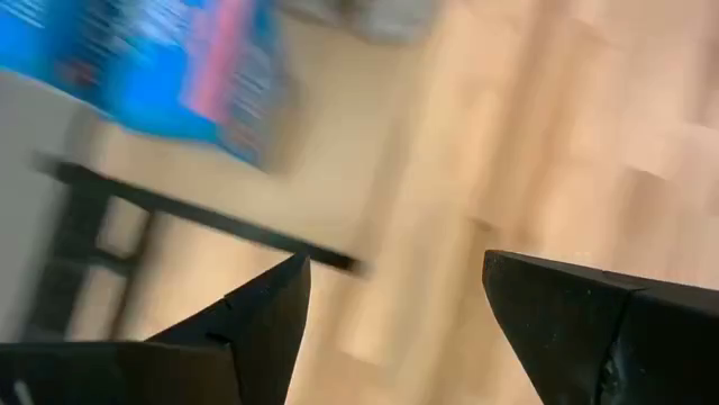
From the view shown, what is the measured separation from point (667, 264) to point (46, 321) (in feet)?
2.255

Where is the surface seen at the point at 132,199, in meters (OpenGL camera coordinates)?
(-0.247, 0.006, -0.386)

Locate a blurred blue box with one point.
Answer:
[169, 79]

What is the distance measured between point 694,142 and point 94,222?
687 millimetres

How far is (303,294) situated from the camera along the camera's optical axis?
3.92 inches

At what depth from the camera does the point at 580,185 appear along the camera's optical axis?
41.7 cm

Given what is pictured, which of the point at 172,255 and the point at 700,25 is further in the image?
the point at 700,25

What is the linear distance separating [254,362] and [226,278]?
13.71 inches

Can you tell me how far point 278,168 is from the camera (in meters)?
0.398

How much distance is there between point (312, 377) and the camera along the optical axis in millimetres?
389

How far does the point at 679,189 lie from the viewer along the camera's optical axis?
423 mm

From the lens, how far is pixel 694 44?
433 mm

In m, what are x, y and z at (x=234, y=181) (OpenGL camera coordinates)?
(-0.139, 0.026, -0.394)

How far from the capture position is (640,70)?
0.428 metres

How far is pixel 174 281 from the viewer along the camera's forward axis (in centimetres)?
38.5

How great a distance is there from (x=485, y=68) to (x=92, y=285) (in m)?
0.491

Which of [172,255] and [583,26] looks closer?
[172,255]
